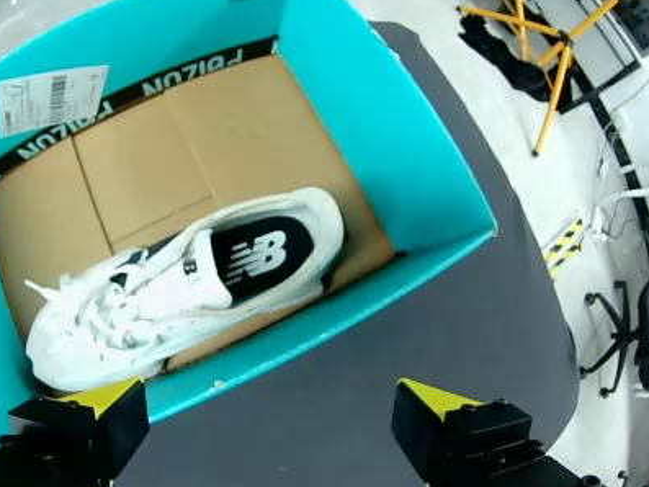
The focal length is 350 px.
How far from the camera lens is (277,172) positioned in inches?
13.41

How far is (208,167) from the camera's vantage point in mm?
325

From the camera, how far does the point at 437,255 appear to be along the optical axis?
23.4 cm

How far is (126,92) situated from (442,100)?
0.387 metres

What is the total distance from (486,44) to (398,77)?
6.251 ft

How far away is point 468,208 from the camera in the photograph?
0.755 feet

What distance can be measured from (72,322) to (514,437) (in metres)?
0.272

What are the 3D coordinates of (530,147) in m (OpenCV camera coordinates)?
(1.098, -0.505, 1.543)

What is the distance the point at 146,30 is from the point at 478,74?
1.785 metres

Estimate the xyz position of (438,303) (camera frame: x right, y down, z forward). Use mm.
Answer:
(129, 64, 368)

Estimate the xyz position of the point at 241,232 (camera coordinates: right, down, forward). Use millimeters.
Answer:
(-57, -8, 234)

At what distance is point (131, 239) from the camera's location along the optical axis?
0.964ft

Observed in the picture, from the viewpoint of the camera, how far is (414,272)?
0.222 meters

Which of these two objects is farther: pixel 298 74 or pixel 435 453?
pixel 298 74

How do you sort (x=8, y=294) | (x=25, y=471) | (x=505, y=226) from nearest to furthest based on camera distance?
(x=25, y=471) < (x=8, y=294) < (x=505, y=226)

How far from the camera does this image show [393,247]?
1.147ft

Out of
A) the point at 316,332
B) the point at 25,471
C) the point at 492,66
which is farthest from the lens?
the point at 492,66

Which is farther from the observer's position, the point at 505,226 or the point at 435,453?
the point at 505,226

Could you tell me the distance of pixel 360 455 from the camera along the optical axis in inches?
12.46

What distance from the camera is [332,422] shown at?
0.316 metres

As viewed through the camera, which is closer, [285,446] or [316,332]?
[316,332]

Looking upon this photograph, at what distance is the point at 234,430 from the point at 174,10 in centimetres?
38.8

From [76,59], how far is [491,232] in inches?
13.61
